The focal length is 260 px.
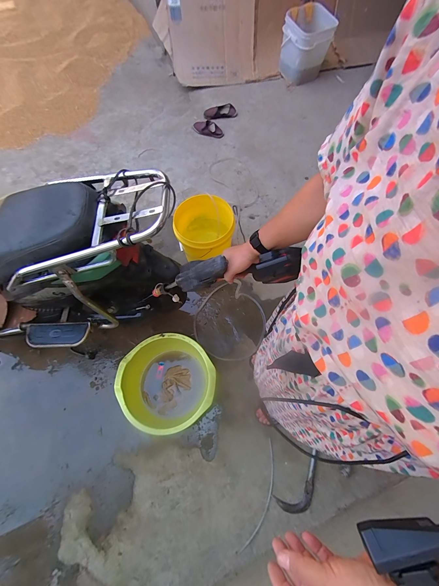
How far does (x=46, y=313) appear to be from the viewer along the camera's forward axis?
103.7cm

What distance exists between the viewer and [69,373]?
1310 mm

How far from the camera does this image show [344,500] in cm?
103.9

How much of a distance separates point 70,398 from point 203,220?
113.6 centimetres

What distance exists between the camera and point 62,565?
0.99 metres

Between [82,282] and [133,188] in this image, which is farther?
[82,282]

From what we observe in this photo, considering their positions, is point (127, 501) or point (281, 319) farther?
point (127, 501)

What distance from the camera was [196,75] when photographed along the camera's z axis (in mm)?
2266

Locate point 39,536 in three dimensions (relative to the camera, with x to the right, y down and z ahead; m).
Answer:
(-0.719, 0.969, 1.025)

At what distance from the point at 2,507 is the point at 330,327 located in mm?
1552

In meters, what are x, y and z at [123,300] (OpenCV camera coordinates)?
(-0.403, 0.031, 1.077)

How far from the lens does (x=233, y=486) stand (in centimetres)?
107.2

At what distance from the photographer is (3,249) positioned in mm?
671

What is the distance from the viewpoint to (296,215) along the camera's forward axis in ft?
1.51

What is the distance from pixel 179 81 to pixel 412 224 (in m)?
2.84

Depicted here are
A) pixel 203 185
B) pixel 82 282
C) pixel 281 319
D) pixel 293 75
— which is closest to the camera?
pixel 281 319

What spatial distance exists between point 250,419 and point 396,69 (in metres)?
1.23

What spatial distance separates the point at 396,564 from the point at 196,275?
556 millimetres

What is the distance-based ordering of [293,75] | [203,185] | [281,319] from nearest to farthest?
1. [281,319]
2. [203,185]
3. [293,75]

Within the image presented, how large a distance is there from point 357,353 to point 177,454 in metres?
1.15

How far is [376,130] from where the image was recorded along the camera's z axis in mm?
210

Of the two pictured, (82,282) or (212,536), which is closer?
(82,282)

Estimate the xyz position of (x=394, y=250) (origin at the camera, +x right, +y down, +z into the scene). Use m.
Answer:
(0.128, -0.031, 0.189)
